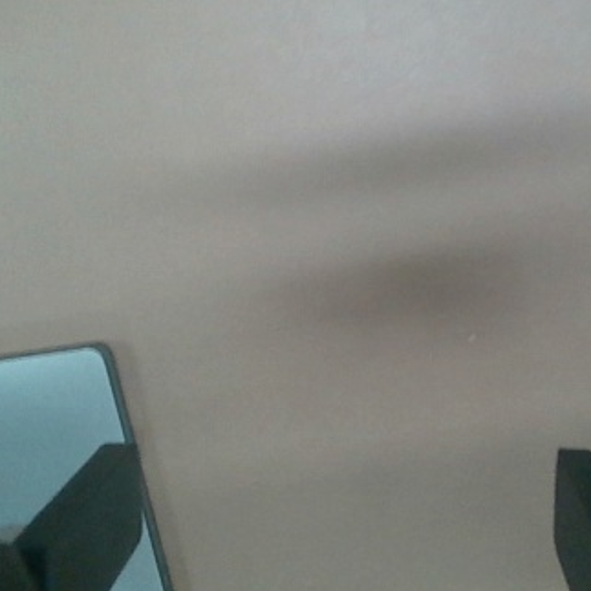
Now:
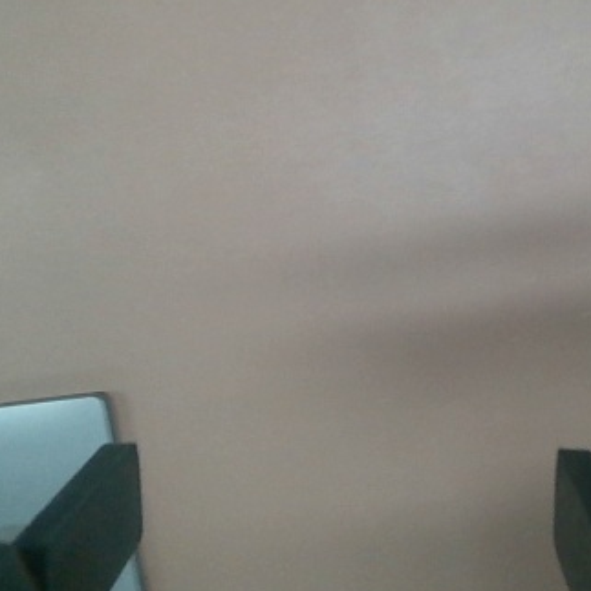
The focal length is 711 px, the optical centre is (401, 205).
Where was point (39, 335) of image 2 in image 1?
[13, 276]
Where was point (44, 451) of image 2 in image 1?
[32, 424]
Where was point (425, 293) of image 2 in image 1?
[530, 206]
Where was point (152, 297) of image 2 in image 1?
[168, 221]
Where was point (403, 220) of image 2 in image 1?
[504, 112]
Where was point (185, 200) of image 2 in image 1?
[209, 90]
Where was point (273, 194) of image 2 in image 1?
[330, 81]
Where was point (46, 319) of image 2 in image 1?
[22, 254]
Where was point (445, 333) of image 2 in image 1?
[555, 256]
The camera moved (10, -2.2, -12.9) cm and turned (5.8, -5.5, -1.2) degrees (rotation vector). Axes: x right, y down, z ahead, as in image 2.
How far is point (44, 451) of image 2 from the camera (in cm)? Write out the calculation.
Match in image 1: (32, 424)
Lens distortion: small
Corrected for the turn = (32, 424) rotated by (-5.8, 5.5, 1.2) degrees = (98, 487)
Parallax in x = 98 - 44 = 54 px
Pixels from centre = 98 - 401 = -303 px
Depth = (focal length × move right - pixels from centre × move ahead) / parallax = (711 × 10 - (-303) × (-12.9)) / 54 = (7110 - 3908.7) / 54 = 3201.3 / 54 = 59.3 cm
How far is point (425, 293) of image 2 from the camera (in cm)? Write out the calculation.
Match in image 1: (530, 206)
Lens distortion: small
Corrected for the turn = (530, 206) rotated by (-5.8, 5.5, 1.2) degrees = (602, 283)
Parallax in x = 602 - 425 = 177 px
Pixels from centre = 602 - 401 = 201 px
Depth = (focal length × move right - pixels from centre × move ahead) / parallax = (711 × 10 - 201 × (-12.9)) / 177 = (7110 - (-2592.9)) / 177 = 9702.9 / 177 = 54.8 cm
